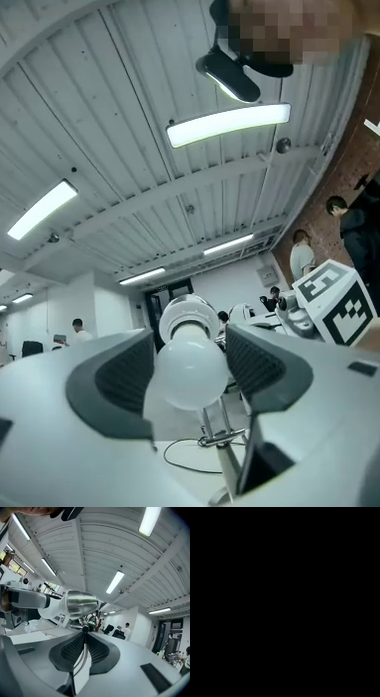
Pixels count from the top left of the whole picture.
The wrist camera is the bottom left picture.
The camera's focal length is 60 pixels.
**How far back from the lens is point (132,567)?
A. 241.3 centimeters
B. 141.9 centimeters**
B

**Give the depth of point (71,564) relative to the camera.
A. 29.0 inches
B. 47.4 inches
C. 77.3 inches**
C

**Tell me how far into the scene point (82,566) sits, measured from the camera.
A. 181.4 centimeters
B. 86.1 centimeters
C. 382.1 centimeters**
A

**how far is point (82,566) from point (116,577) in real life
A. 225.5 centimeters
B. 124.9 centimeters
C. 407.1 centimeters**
B

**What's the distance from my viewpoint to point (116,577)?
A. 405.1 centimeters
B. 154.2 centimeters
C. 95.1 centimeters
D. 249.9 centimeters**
B

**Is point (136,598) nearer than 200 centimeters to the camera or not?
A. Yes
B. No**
B

